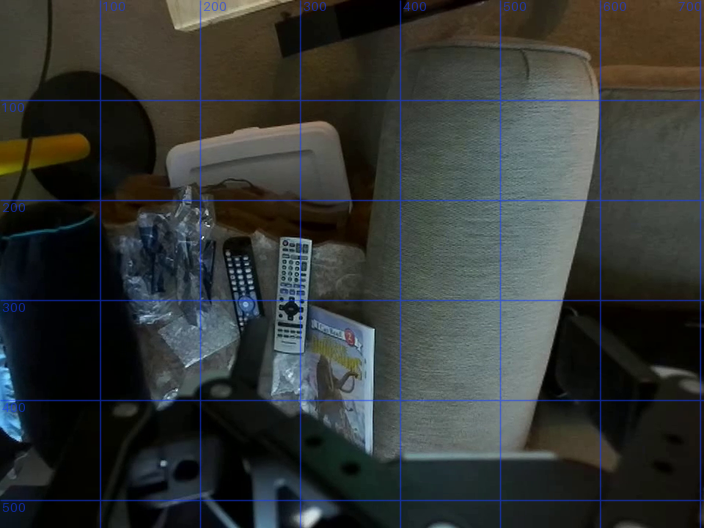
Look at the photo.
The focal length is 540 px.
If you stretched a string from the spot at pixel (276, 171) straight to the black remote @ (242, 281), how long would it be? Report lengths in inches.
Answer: 18.1 inches.
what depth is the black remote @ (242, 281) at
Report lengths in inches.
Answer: 32.6 inches.
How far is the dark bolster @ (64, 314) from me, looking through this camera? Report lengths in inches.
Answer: 29.7 inches.
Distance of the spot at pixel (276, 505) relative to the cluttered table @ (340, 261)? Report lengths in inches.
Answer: 29.7 inches.
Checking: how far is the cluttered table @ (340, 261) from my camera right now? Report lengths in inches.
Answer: 33.4 inches.
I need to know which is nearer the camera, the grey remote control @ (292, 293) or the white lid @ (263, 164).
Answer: The grey remote control.
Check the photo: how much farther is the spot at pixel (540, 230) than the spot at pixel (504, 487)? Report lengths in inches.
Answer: 23.1 inches.
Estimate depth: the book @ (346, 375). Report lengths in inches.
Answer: 32.9 inches.
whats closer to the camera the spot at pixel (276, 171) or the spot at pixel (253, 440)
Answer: The spot at pixel (253, 440).
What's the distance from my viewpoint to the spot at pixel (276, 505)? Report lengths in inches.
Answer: 3.8 inches.
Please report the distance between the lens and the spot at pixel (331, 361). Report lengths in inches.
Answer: 33.9 inches.
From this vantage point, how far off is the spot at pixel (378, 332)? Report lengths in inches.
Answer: 30.2 inches.
